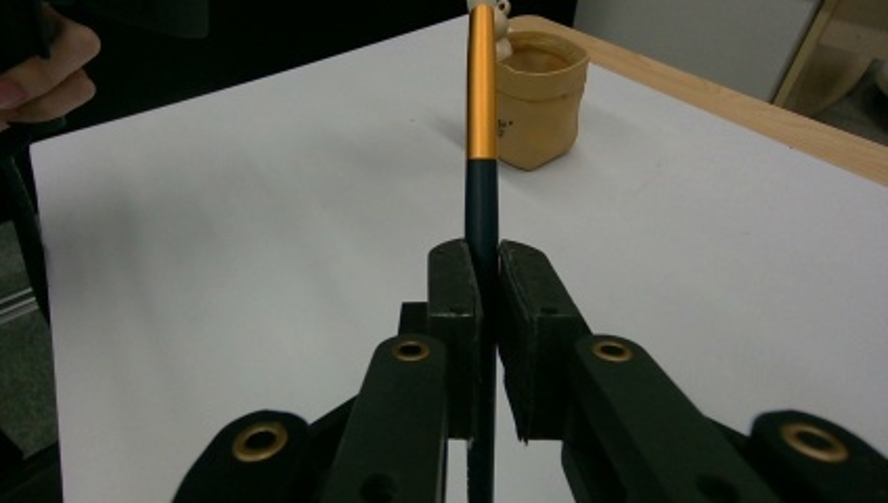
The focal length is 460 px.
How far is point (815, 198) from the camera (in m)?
0.308
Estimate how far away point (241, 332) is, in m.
0.253
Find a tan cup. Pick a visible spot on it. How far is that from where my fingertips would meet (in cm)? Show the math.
Where the fingertips would meet: pixel (479, 277), depth ≈ 11.2 cm
Tan cup: pixel (541, 47), depth ≈ 33.9 cm
Forward = object depth - fingertip depth = 33.9 - 11.2 = 22.7 cm
Right of the fingertips ≈ 6.5 cm
Down from the fingertips ≈ -15.9 cm
Distance = √(forward² + right² + down²) = √(22.7² + 6.5² + (-15.9)²) = 28.5 cm
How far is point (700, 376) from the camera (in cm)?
22.1
